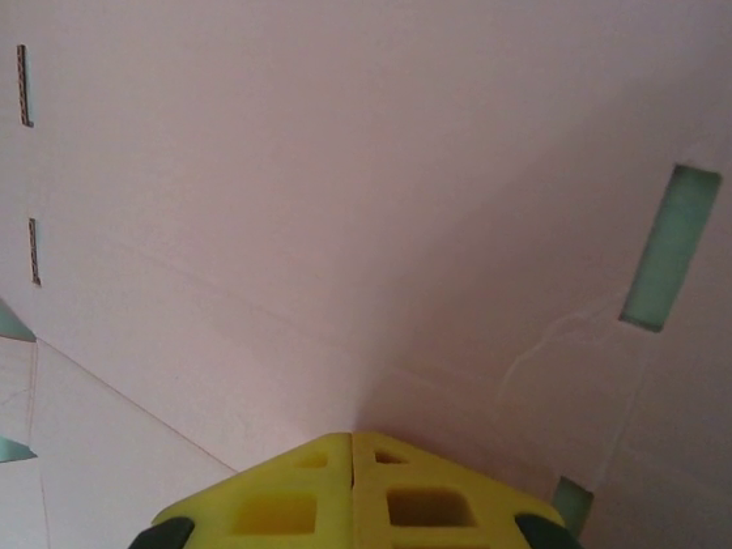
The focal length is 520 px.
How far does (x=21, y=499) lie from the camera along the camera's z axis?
18.7 cm

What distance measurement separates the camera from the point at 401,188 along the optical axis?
8.0cm

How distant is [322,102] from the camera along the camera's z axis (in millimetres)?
84

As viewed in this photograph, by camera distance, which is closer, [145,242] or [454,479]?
[454,479]

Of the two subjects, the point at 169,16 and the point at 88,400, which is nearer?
the point at 169,16

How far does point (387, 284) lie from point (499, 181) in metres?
0.025

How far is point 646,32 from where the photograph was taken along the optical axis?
0.197 ft

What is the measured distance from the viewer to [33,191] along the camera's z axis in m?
0.138

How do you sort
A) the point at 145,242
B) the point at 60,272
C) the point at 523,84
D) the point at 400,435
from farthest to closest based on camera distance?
the point at 60,272
the point at 145,242
the point at 400,435
the point at 523,84

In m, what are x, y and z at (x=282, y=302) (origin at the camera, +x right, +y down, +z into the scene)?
(-0.016, 0.005, 0.097)

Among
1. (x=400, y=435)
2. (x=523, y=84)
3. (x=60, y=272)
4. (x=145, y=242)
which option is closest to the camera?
(x=523, y=84)

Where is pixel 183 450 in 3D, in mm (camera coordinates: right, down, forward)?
(-46, 44, 126)

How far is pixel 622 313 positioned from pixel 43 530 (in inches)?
8.31

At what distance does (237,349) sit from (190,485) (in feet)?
0.156

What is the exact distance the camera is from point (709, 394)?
65mm

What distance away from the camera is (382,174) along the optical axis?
81 mm

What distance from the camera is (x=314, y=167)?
0.088 metres

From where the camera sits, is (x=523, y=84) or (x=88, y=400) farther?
(x=88, y=400)

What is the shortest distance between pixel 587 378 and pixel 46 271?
0.143 metres

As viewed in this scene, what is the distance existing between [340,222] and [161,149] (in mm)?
48

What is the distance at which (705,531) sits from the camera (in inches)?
2.72

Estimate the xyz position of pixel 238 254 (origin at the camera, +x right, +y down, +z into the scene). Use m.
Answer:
(-0.025, -0.004, 0.100)
